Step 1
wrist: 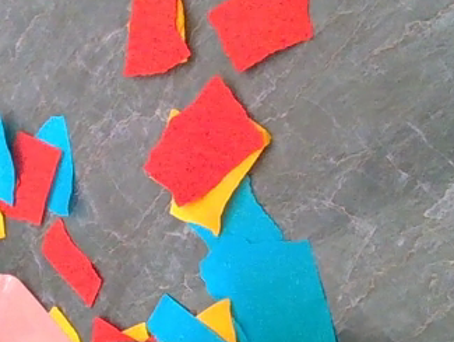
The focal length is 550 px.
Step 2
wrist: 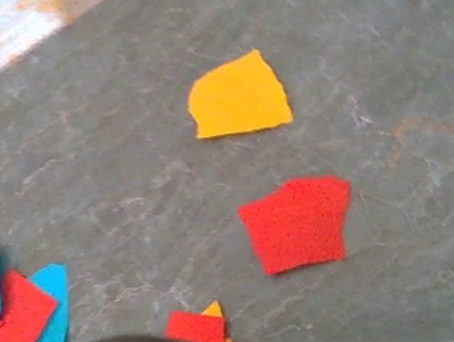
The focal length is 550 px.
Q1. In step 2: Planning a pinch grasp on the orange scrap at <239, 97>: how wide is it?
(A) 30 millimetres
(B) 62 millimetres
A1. B

